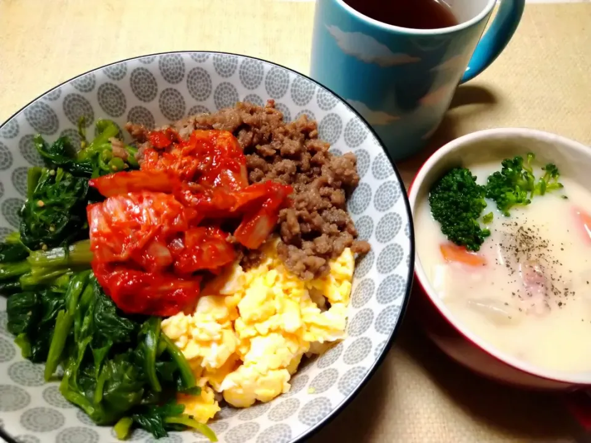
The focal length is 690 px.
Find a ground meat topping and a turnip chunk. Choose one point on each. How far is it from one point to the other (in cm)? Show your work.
Ground meat topping: at (295, 168), depth ≈ 30.4 cm
Turnip chunk: at (495, 311), depth ≈ 29.5 cm
Difference in the image plane ≈ 10.5 cm
Depth difference = 30.4 - 29.5 = 0.9 cm
Straight-line distance = √(difference in the image plane² + depth difference²) = √(10.5² + 0.9²) = 10.5 cm
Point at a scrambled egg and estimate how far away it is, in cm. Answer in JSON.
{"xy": [258, 331], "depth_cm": 27.7}
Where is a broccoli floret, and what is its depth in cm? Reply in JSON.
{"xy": [459, 208], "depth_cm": 30.9}
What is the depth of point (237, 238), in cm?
27.8
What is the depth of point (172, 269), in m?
0.274
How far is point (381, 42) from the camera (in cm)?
28.8
